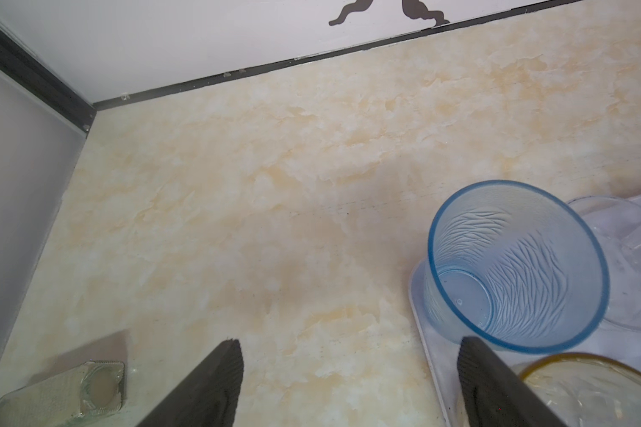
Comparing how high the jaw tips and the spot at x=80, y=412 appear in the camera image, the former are higher.
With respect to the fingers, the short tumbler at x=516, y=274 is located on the right.
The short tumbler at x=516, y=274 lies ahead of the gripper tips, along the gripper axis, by 101 millimeters.
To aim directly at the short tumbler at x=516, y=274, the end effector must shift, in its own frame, down.
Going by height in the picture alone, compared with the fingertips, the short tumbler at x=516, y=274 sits higher.
